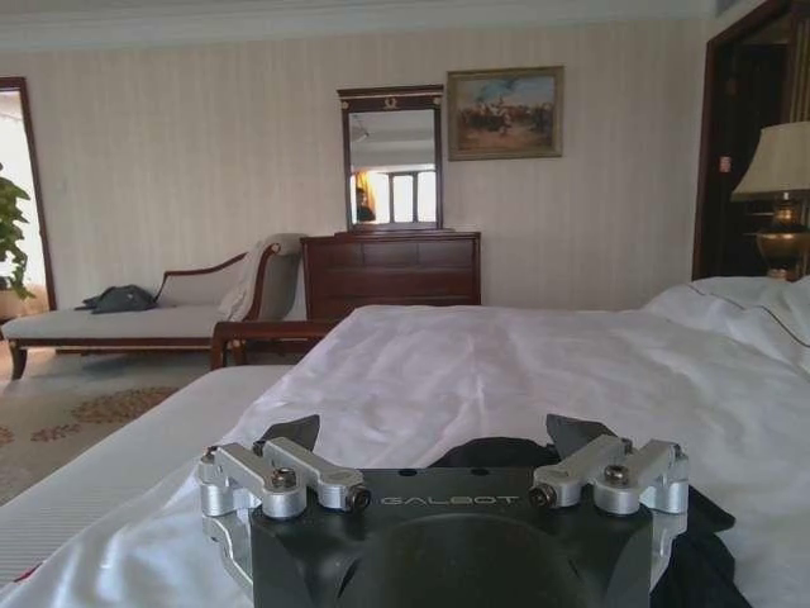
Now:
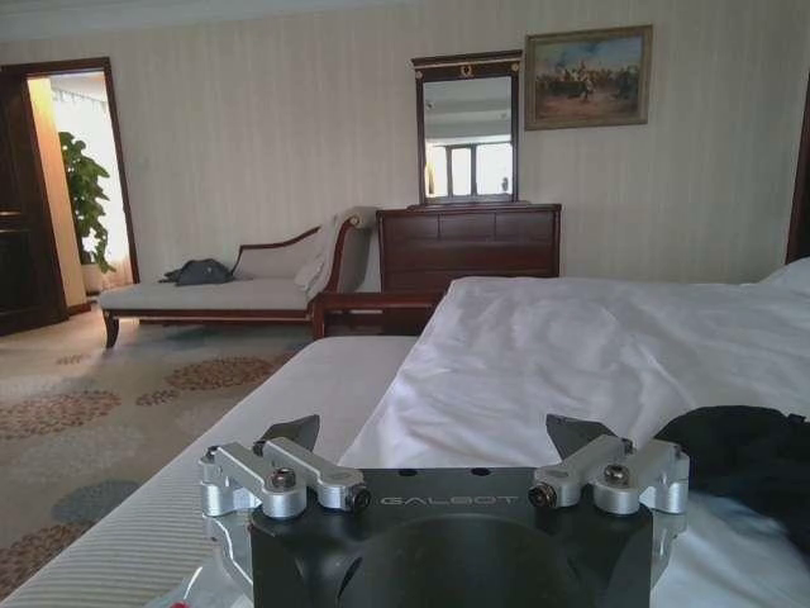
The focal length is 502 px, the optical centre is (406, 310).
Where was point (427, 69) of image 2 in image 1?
[352, 99]
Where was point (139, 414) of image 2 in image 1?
[32, 451]
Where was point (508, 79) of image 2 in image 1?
[431, 111]
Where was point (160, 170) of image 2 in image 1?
[80, 194]
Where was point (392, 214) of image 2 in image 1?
[318, 241]
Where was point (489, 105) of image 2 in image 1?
[418, 135]
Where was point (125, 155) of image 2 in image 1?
[42, 177]
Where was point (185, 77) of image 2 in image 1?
[107, 101]
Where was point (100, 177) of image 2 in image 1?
[19, 199]
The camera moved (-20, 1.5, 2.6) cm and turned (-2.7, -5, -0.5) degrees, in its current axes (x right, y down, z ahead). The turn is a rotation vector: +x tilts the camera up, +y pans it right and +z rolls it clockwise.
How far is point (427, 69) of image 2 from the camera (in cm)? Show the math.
Same point in image 1: (352, 99)
Lens distortion: small
With the camera's turn undone = (352, 99) rotated by (2.7, 5, 0.5) degrees = (397, 72)
Disparity in x = 397 - 427 = -30 px
Pixels from centre = 397 - 406 = -9 px
Depth = (focal length * move right - pixels from centre * move ahead) / disparity = (502 * (-20) - (-9) * 2.6) / (-30) = (-10040 - (-23.4)) / (-30) = -10016.6 / (-30) = 333.9 cm
